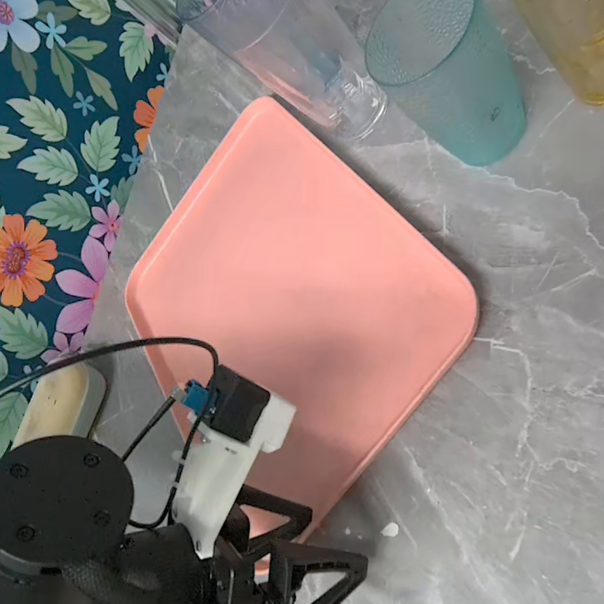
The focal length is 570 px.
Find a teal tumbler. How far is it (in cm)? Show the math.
Pixel: (433, 49)
Edge pixels: (395, 102), (504, 43)
Size in pixels = √((504 - 395)² + (102 - 43)²) = 124 px
True size ≈ 7.5 cm
Distance from the camera = focal length × true size / size in pixels = 570 × 7.5 / 124 = 34.5 cm
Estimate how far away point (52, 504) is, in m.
0.235
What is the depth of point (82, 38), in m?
0.744
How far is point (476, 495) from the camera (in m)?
0.361
